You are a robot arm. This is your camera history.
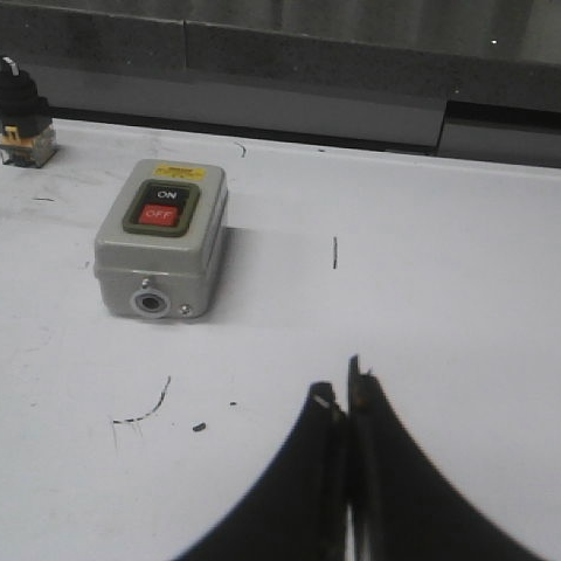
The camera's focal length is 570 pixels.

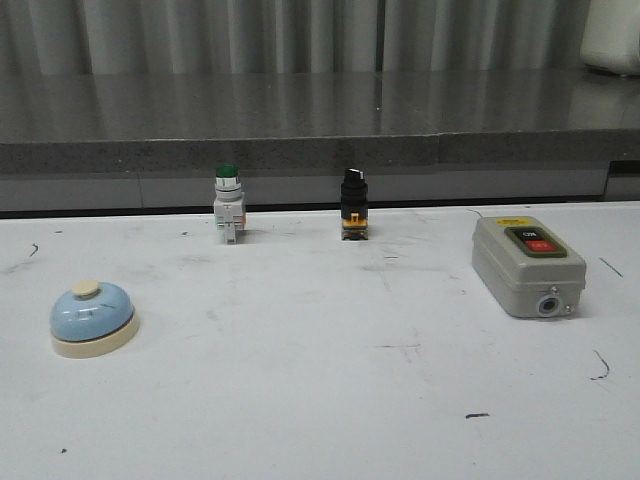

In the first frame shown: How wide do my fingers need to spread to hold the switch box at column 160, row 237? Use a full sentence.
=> A gripper closing on the switch box at column 160, row 237 needs an opening of about 6.8 cm.
